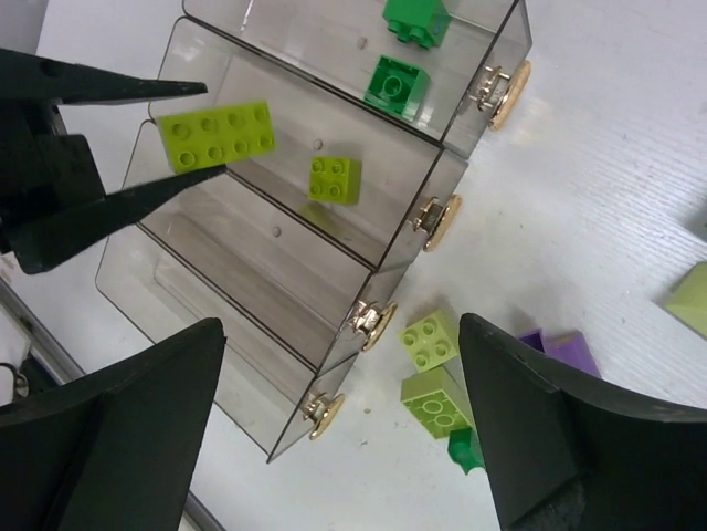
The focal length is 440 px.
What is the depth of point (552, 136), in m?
0.26
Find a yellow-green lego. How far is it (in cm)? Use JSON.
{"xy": [219, 135], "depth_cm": 25.4}
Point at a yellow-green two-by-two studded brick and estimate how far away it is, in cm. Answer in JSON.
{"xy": [335, 177], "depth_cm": 30.5}
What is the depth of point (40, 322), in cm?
53.2
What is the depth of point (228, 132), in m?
0.26
